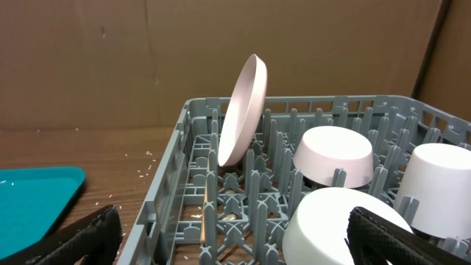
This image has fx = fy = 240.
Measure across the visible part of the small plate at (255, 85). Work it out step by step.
Real size ≈ 15.4 cm
Edges: (228, 165), (259, 59)
Size in the image = sqrt((259 - 228)^2 + (165 - 59)^2) = 110 px
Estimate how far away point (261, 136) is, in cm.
53.3
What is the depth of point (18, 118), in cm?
60.2
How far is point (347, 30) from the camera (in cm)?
55.5
